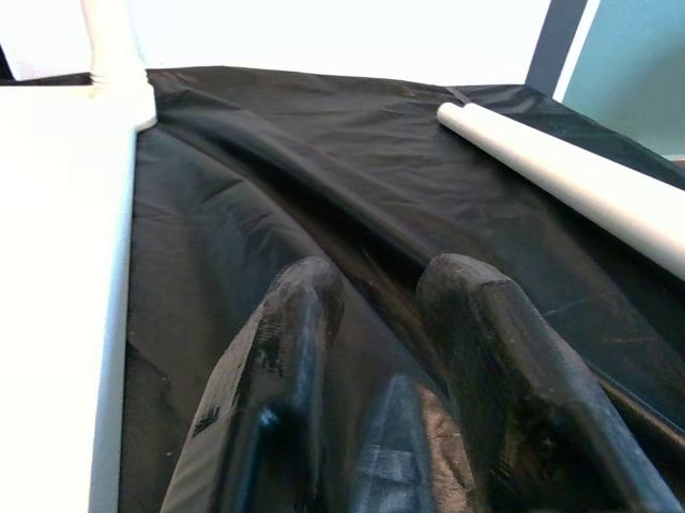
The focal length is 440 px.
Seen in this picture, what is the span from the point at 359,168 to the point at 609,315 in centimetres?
21.4

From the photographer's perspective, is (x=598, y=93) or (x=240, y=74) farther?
(x=598, y=93)

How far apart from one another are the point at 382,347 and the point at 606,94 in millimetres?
840

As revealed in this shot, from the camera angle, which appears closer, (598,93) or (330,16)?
(330,16)

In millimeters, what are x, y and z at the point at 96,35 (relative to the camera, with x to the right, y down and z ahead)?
(-212, -189, 358)

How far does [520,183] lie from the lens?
15.02 inches

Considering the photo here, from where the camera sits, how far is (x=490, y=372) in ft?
0.215

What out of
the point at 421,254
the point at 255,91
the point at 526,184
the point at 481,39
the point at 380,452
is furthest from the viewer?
the point at 481,39

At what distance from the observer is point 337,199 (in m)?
0.300

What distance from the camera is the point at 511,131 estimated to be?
413 mm

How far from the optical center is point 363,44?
1.997 feet

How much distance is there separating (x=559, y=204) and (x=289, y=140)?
0.237m

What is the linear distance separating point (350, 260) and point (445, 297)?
172mm

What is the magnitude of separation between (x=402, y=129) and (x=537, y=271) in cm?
24.8

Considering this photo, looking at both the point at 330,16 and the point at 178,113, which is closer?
the point at 178,113

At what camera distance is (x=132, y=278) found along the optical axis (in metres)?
0.235

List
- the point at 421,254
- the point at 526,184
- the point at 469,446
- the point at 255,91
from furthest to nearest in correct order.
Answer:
the point at 255,91
the point at 526,184
the point at 421,254
the point at 469,446

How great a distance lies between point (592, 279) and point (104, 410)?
0.278 meters

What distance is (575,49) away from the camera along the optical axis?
723mm

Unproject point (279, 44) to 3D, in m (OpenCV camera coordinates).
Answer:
(-0.091, -0.289, 0.575)

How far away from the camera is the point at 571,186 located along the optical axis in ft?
1.140

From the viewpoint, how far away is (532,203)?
0.351 metres

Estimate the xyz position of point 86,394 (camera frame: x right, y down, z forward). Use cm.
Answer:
(-9.2, 4.8, 14.9)
